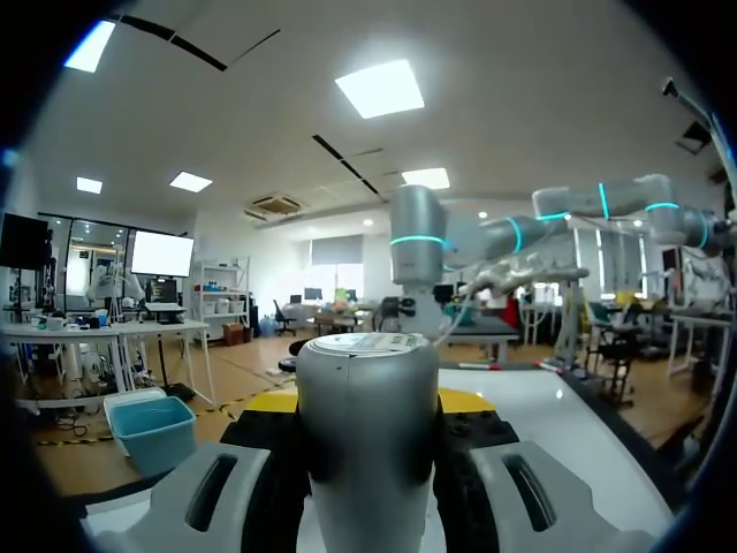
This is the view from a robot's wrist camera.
Which has the lower depth value, point x=567, y=289 or point x=555, y=432? Answer in a sentence. -> Point x=555, y=432 sits closer.
which one closer to camera, point x=511, y=153 or point x=346, y=437? Answer in a sentence. -> Point x=346, y=437 is in front.
In three-dimensional space, how far apart are point x=258, y=312 and point x=555, y=432, in cm? Tell me briefly. -> Close to 551 centimetres.
Need to know if point x=192, y=372 is further from the camera than point x=445, y=243. -> Yes.
How far away from the viewer does point x=258, y=312 sit, in cm? Tell me briefly. -> About 496 centimetres from the camera.
Distance of point x=192, y=372 relative to point x=346, y=437, in cm? Tell me briefly. -> About 319 centimetres apart.
